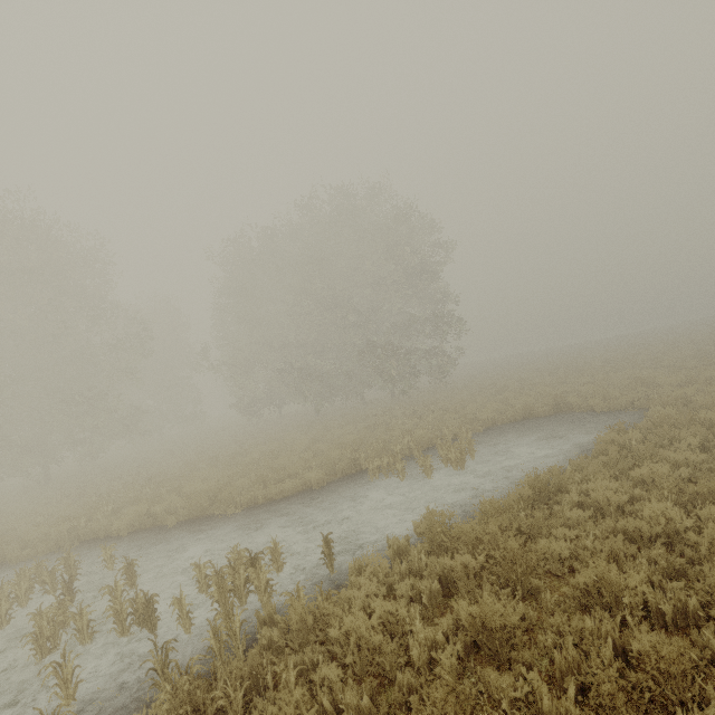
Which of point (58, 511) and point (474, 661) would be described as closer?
point (474, 661)

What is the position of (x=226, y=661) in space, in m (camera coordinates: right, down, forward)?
(-1.77, 4.11, 4.83)

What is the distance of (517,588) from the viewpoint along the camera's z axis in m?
4.66

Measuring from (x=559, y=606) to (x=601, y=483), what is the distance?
311 cm

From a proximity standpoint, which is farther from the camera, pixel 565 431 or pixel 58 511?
pixel 58 511

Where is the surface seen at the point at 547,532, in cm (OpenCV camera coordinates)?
(326, 299, 611)

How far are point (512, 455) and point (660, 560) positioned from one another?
21.7 feet

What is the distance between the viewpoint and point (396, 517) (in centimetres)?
884

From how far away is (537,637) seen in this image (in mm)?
4293

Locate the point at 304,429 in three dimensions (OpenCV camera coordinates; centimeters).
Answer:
(-340, 461, 2288)

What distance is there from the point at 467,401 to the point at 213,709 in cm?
1834

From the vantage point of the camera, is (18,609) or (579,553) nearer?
(579,553)

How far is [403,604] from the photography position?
4.97 meters

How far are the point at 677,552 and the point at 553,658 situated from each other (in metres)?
2.85

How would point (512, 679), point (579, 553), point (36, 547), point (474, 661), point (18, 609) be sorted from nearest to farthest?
point (512, 679)
point (474, 661)
point (579, 553)
point (18, 609)
point (36, 547)

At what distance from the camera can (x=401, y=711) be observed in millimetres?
3834

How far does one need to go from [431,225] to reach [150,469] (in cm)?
2487

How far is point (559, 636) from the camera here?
4.33 m

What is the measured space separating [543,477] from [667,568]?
3123 mm

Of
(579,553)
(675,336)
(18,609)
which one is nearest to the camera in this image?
(579,553)

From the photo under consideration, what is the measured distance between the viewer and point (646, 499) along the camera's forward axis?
6.38 meters
